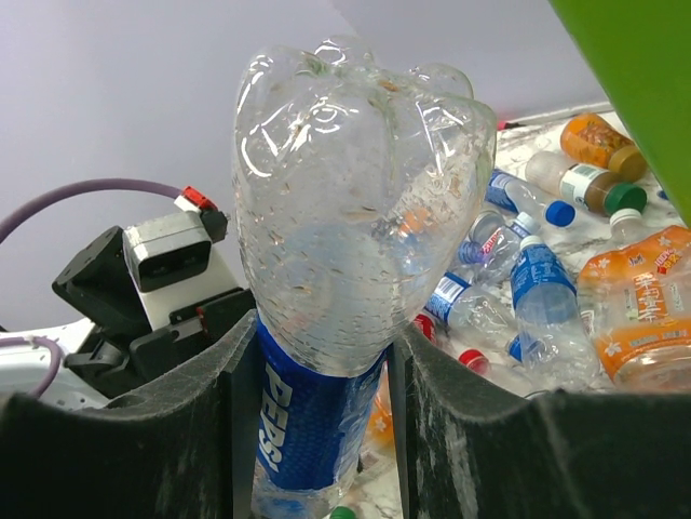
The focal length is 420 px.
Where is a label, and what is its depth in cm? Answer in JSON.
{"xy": [313, 411], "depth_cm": 11.9}
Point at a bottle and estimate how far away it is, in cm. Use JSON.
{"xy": [594, 188], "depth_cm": 49.0}
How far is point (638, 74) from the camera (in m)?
0.28
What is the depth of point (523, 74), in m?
0.72
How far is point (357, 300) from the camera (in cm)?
9.4
